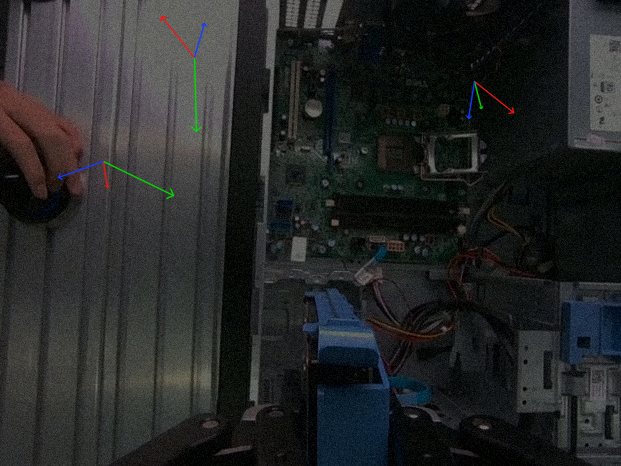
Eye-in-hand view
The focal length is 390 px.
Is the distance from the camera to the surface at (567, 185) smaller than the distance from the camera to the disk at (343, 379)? no
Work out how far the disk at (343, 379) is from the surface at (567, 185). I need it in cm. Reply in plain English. The distance of the disk at (343, 379) from the surface at (567, 185) is about 43 centimetres.
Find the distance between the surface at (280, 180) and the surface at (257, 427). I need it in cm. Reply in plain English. The direct distance between the surface at (280, 180) and the surface at (257, 427) works out to 33 centimetres.
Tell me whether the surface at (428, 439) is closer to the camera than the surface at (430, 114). yes
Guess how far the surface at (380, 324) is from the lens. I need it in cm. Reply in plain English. The surface at (380, 324) sits 37 centimetres from the camera.
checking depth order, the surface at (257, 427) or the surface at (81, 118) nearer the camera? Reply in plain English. Looking at the surface at (257, 427) and the surface at (81, 118), the camera sits closer to the surface at (257, 427).
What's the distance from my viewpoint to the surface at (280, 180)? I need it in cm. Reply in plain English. In this image, the depth of the surface at (280, 180) is roughly 42 centimetres.
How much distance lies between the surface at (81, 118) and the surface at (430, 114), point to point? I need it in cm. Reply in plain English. The distance separating the surface at (81, 118) and the surface at (430, 114) is roughly 39 centimetres.
